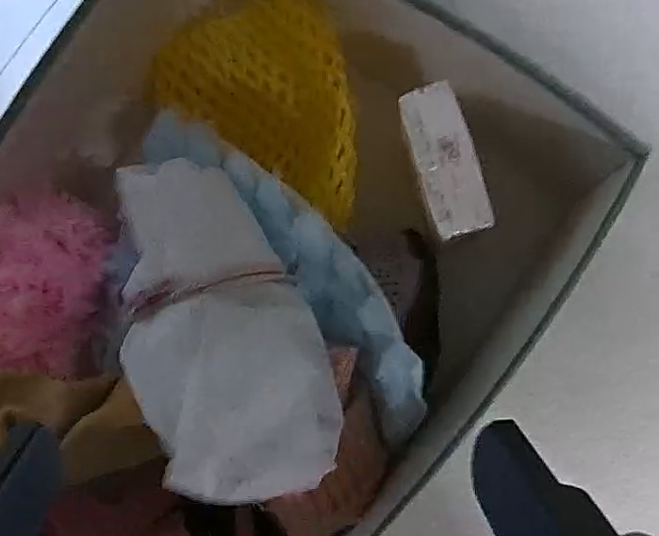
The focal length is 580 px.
Query: How far off is the surface at (230, 367) from the surface at (586, 23)?
Result: About 248 millimetres
Query: the depth at the surface at (444, 309)?
Result: About 259 millimetres
Query: Figure out the depth difference between the surface at (548, 344) and the closer surface at (230, 367)
Result: About 97 millimetres
Query: what is distance of the surface at (485, 324) to the camera
Result: About 253 millimetres
Query: What distance is the surface at (273, 379) from the camera at?
Result: About 158 millimetres
Query: Depth estimate for the surface at (586, 23), please.
Result: About 263 millimetres
Query: distance the surface at (485, 324) and the surface at (489, 219)
Result: About 80 millimetres
